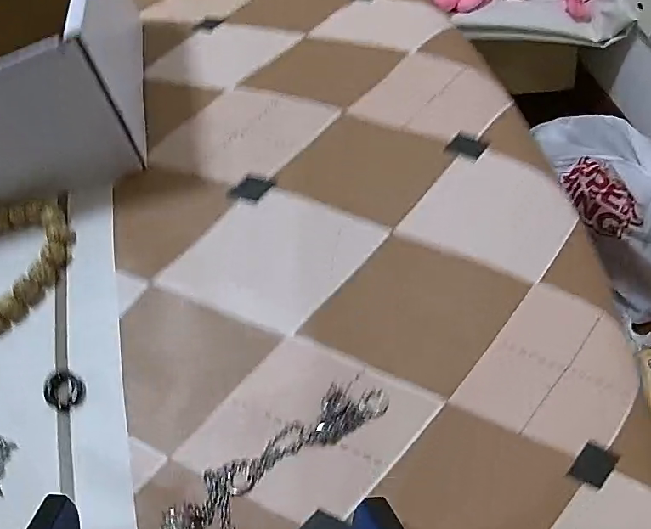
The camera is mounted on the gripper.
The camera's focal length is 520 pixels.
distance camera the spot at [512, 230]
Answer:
6.9 inches
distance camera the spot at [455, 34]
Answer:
9.3 inches
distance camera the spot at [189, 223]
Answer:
7.2 inches
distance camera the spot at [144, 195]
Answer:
7.6 inches
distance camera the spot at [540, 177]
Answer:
7.4 inches
